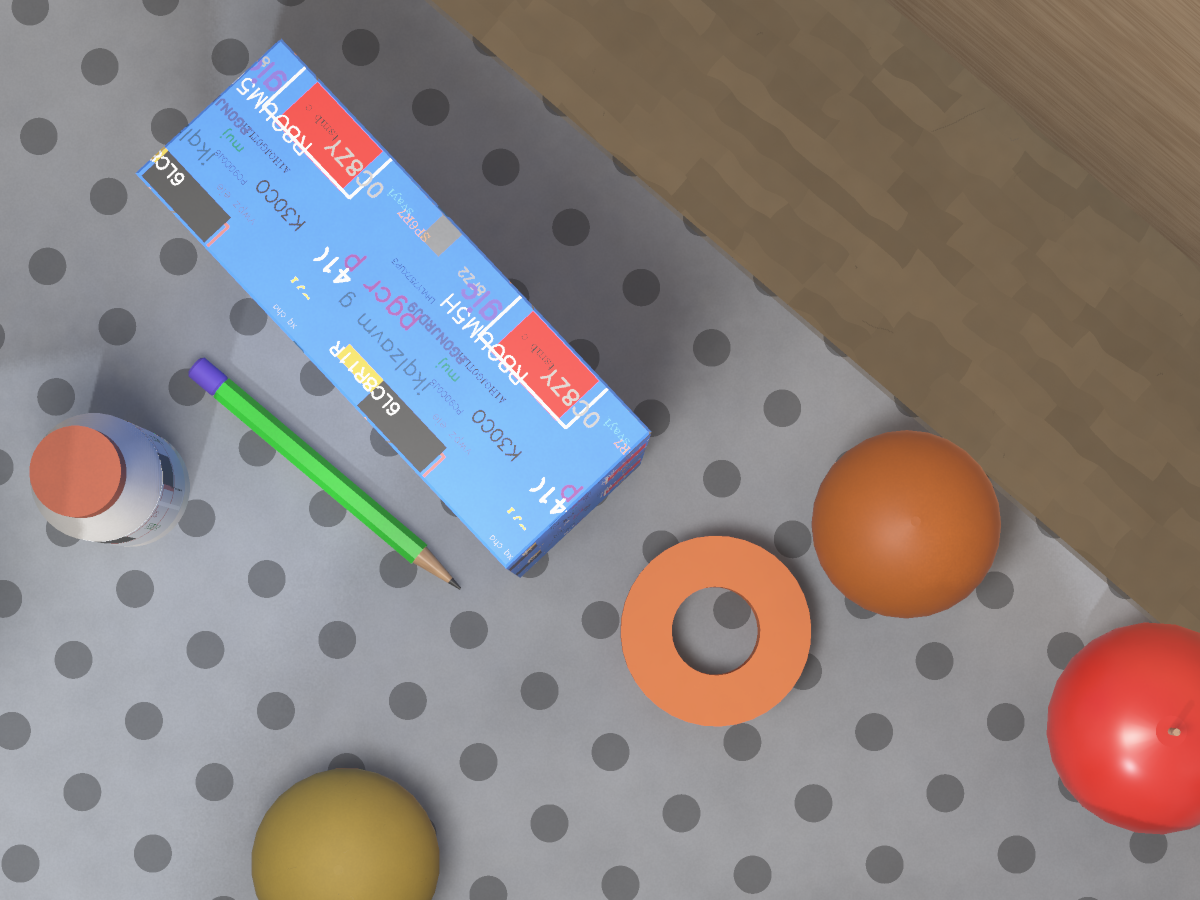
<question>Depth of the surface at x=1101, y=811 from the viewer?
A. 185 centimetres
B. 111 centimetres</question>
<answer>B</answer>
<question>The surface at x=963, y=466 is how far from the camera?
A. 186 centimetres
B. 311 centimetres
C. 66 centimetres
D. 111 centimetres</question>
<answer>D</answer>
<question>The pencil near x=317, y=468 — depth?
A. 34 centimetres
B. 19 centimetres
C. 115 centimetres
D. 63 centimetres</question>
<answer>C</answer>
